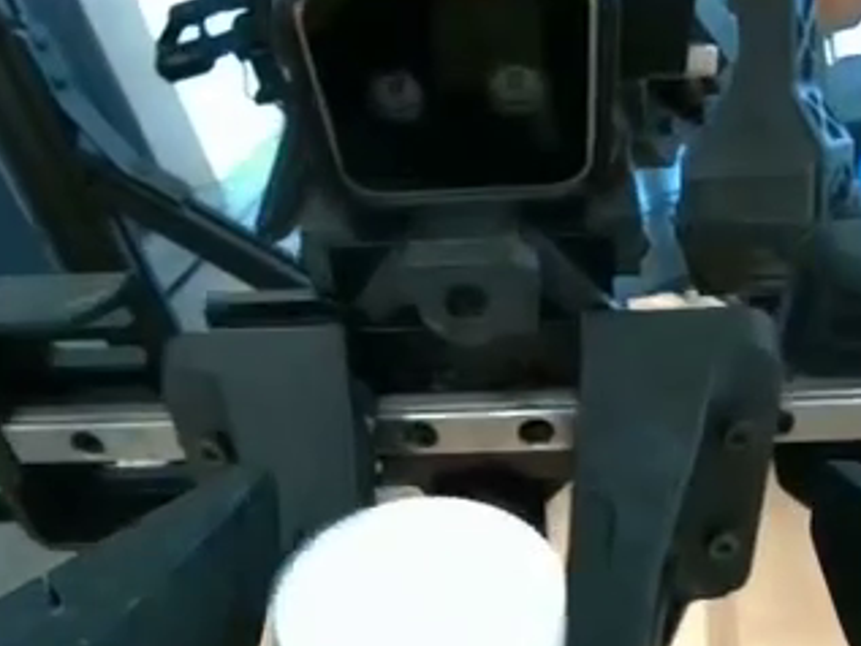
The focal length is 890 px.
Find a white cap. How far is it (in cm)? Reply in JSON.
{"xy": [419, 598], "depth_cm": 8.0}
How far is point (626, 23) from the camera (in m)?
0.130
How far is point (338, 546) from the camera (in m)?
0.086
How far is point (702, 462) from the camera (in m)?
0.132
